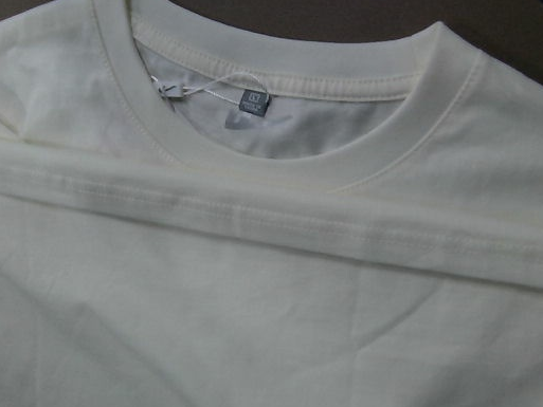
Between the point at (354,63) and the point at (143,247), which is further from where the shot was taken?
1: the point at (143,247)
2: the point at (354,63)
Answer:
1
Between the point at (388,395) and the point at (147,387), which is further from where the shot was taken?
1: the point at (388,395)
2: the point at (147,387)
Answer:
2
Between the point at (3,11) and the point at (353,0), which is further from where the shot was taken?
1: the point at (3,11)
2: the point at (353,0)
Answer:
1
How much distance separates the camera from the point at (156,8)?
1: 7.8 centimetres
2: 48.3 centimetres
3: 14.4 centimetres
4: 26.3 centimetres
Answer:
4
Length of the straight line joining the point at (354,63) and the point at (3,11)?
1: 20.9 centimetres
2: 33.2 centimetres
Answer:
1
How far is the point at (147,387) to the point at (143,247)?
1: 6.1 centimetres
2: 4.0 centimetres
3: 9.3 centimetres
Answer:
3
